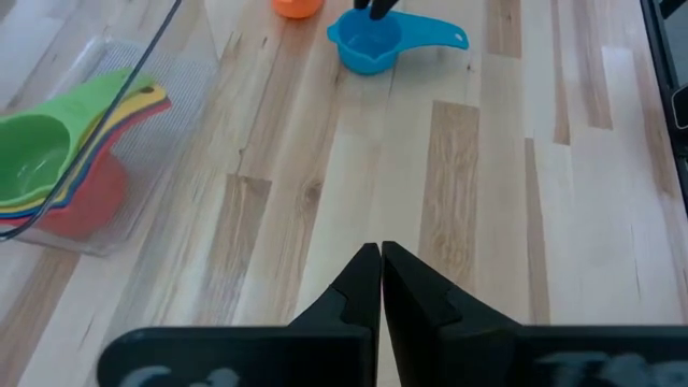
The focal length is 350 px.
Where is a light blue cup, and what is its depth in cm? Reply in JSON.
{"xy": [371, 41], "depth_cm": 33.2}
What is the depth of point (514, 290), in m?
0.275
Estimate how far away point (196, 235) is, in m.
0.282
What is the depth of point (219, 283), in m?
0.268
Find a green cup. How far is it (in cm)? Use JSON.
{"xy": [44, 132], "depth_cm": 25.2}
